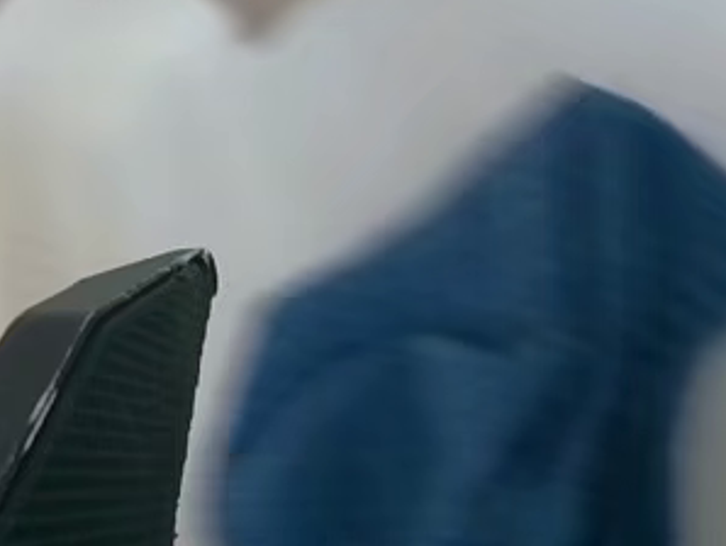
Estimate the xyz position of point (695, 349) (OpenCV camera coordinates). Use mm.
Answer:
(54, 12, 152)

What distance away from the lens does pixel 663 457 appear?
149 mm

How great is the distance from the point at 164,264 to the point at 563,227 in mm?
75

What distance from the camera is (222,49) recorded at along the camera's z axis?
0.28 meters

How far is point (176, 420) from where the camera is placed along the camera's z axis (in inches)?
3.74

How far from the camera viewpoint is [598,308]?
14.4 centimetres

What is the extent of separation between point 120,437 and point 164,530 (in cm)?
1.4

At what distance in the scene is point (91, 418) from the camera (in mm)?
75

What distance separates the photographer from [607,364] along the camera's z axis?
0.14 metres

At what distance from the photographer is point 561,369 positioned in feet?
0.47

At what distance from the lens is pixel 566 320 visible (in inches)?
5.69

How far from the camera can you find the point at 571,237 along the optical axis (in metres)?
0.15

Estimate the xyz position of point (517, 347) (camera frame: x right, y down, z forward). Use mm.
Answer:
(24, 11, 146)

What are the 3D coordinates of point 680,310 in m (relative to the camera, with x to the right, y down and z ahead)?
(0.050, 0.006, 0.149)
